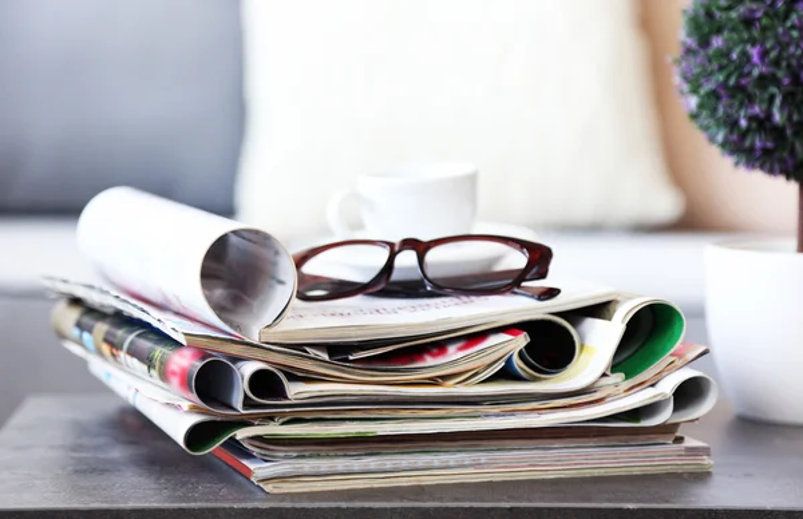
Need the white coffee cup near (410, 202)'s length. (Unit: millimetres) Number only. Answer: 93
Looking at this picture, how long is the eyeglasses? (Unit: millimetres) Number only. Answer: 150
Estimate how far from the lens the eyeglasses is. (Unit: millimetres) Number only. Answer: 1032
